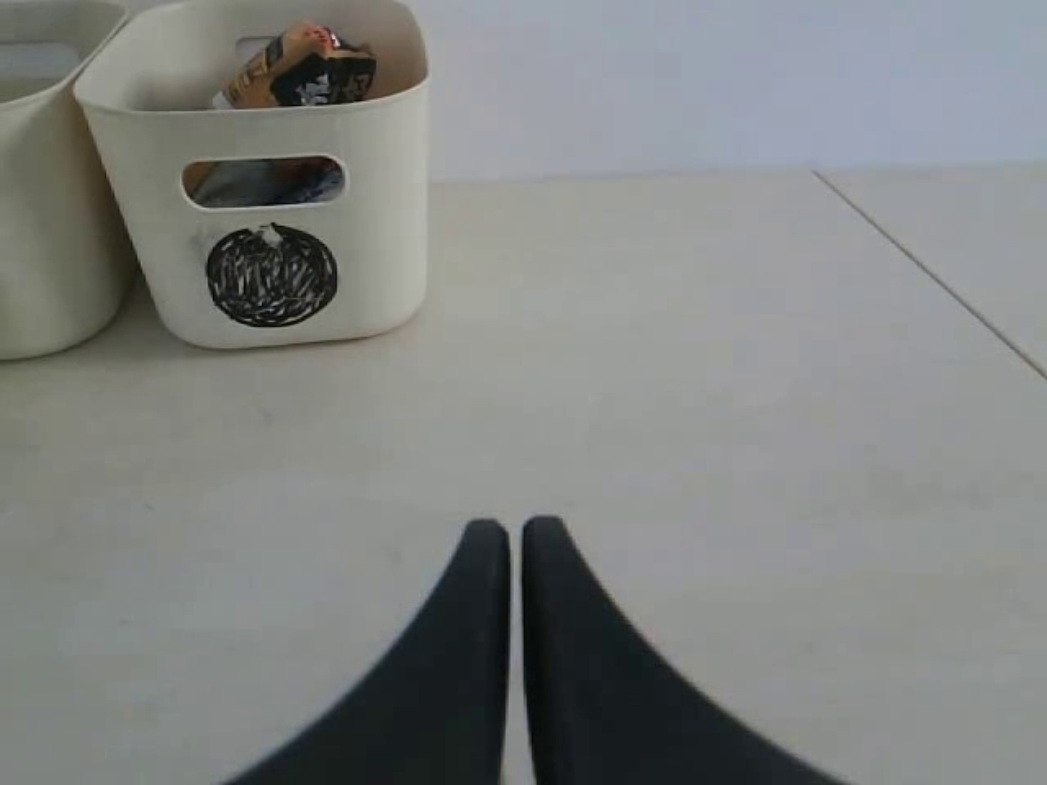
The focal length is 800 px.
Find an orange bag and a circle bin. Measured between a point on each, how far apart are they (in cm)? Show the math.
Orange bag: pixel (303, 67), depth ≈ 45.5 cm
Circle bin: pixel (378, 197), depth ≈ 42.2 cm
Difference in the image plane ≈ 9.2 cm
Depth difference = 45.5 - 42.2 = 3.3 cm
Distance = sqrt(difference in the image plane^2 + depth difference^2) = sqrt(9.2^2 + 3.3^2) = 9.8 cm
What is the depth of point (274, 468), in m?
0.389
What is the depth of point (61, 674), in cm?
29.9
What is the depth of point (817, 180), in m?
0.680
